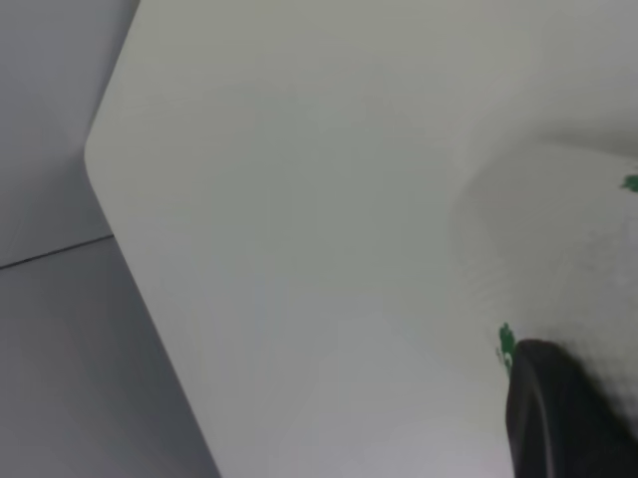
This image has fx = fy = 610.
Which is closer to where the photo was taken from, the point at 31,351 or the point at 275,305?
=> the point at 275,305
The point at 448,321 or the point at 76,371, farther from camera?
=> the point at 76,371
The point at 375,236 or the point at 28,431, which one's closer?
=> the point at 375,236
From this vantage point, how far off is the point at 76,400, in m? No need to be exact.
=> about 0.61m
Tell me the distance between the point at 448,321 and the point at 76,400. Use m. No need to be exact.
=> about 0.46m
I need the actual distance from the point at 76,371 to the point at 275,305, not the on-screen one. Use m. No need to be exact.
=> about 0.33m
